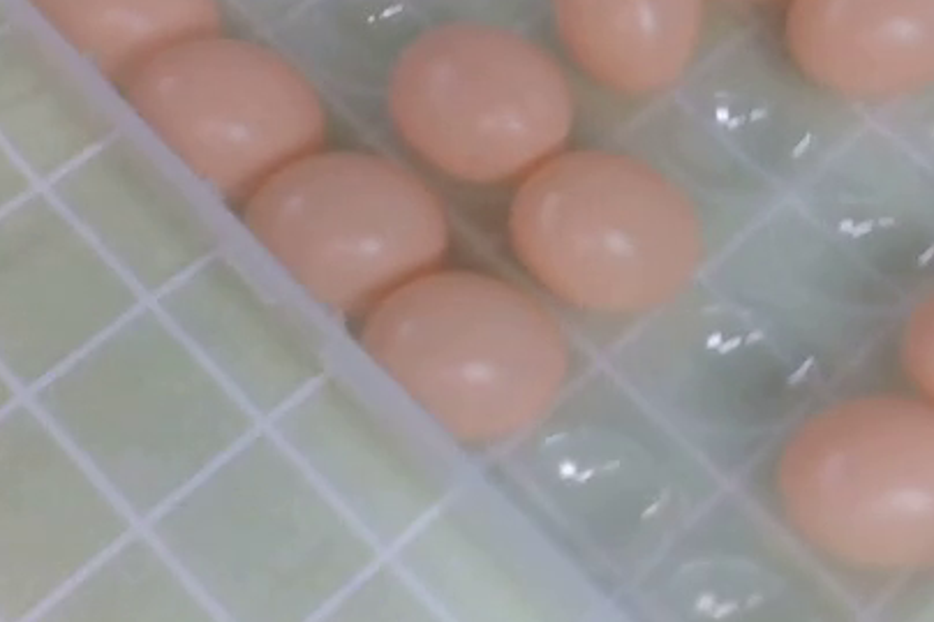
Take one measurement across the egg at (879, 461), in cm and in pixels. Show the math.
Actual span ≈ 4.3 cm
Edge pixels: (866, 568), (887, 396)
Apparent span = √((887 - 866)² + (568 - 396)²) = 173 px
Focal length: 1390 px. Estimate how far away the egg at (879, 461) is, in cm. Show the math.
Distance from the camera = focal length × actual span / apparent span = 1390 × 4.3 / 173 = 34.5 cm
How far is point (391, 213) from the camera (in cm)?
35.2
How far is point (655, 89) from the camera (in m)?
0.42
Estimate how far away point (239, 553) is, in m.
0.35
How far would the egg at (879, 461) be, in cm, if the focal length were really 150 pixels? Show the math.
Distance from the camera = focal length × actual span / apparent span = 150 × 4.3 / 173 = 3.7 cm
